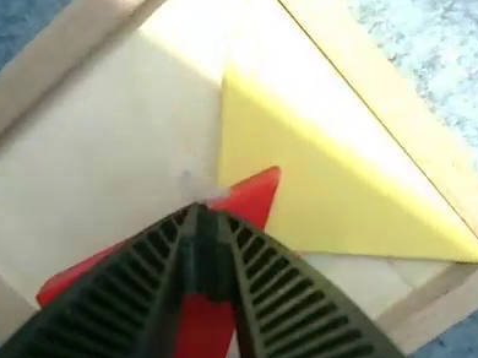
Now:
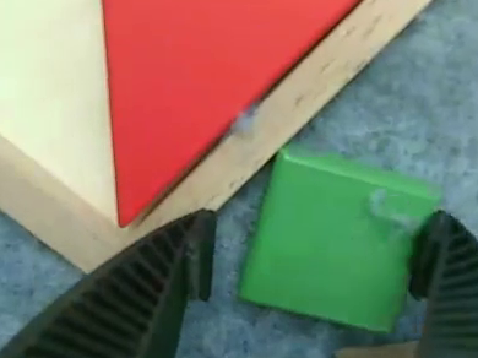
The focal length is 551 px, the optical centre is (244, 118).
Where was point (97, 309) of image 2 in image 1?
on the gripper
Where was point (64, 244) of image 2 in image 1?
out of view
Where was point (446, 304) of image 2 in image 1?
on the gripper
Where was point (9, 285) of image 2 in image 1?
out of view
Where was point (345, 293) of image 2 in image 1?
out of view
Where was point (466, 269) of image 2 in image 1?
on the gripper
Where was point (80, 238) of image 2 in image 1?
out of view
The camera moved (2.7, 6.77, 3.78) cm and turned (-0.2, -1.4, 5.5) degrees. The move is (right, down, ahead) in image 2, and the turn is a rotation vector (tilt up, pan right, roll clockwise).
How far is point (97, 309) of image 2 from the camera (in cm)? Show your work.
Same point in image 1: it moves with the camera, so can't triangulate
Estimated depth ≈ 9.0 cm
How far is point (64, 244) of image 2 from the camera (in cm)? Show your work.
Same point in image 1: out of view, so can't triangulate
Estimated depth ≈ 12.2 cm
